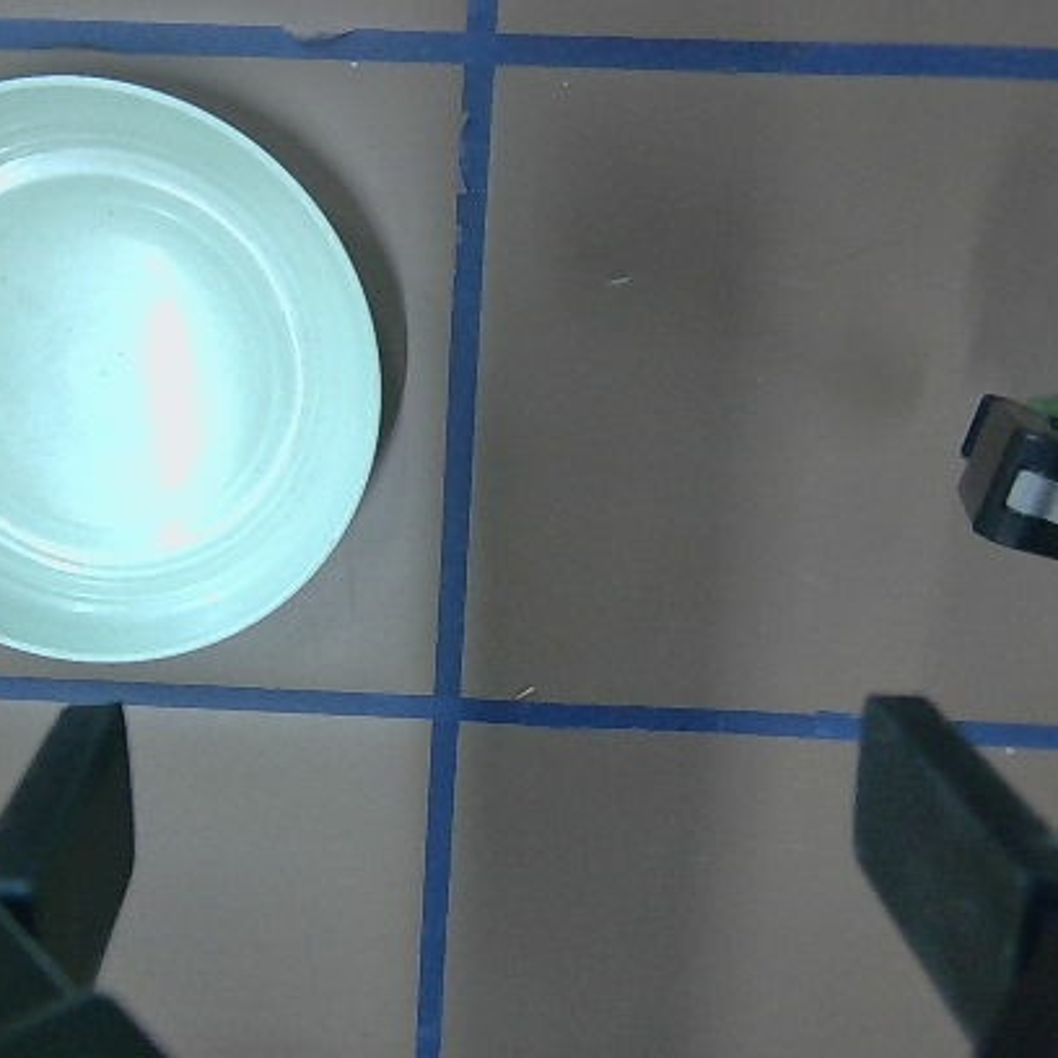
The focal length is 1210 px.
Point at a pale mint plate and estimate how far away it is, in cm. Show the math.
Pixel: (86, 346)
Endpoints: (85, 79), (85, 659)
Apparent span = 659 - 79 = 580 px
Physical span ≈ 19.5 cm
Distance from the camera = focal length × physical span / apparent span = 1210 × 19.5 / 580 = 40.7 cm
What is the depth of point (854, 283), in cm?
40.2
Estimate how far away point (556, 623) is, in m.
0.44
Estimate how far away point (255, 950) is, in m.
0.49
